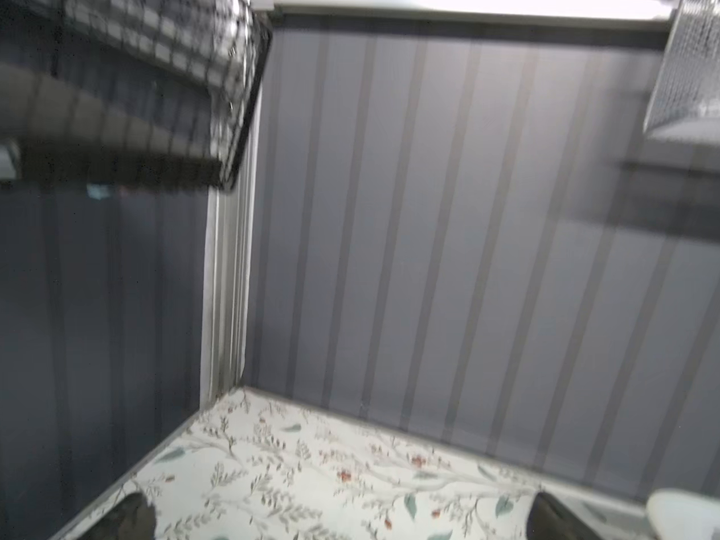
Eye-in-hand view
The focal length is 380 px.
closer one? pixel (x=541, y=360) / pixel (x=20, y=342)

pixel (x=20, y=342)

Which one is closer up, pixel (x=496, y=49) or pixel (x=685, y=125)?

pixel (x=685, y=125)

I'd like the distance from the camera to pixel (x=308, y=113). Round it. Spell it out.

forty-seven centimetres

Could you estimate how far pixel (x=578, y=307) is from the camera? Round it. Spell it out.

forty-four centimetres

